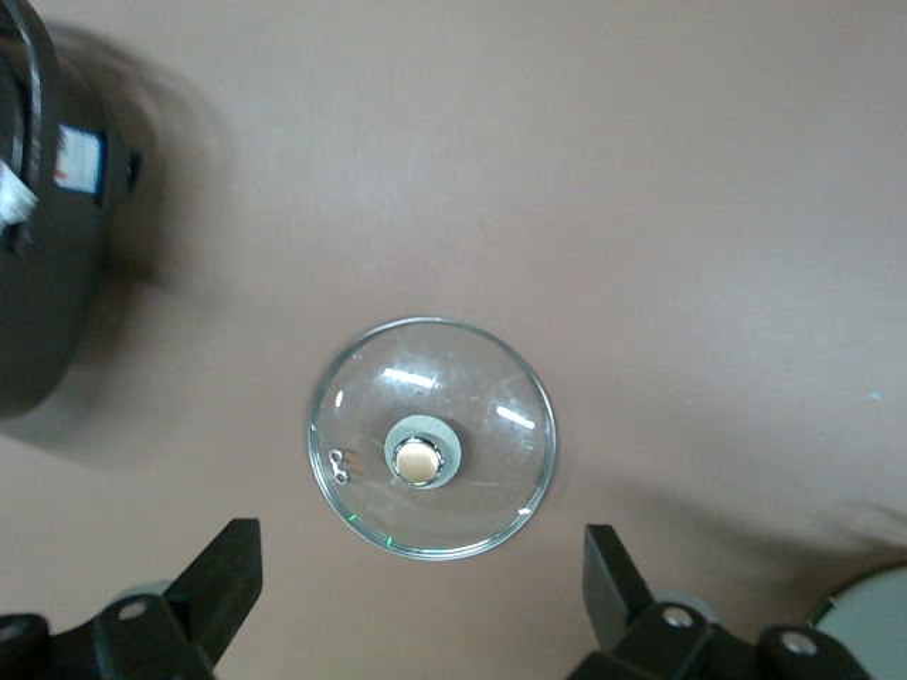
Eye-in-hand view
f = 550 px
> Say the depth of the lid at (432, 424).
0.505 metres
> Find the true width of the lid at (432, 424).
0.240 metres
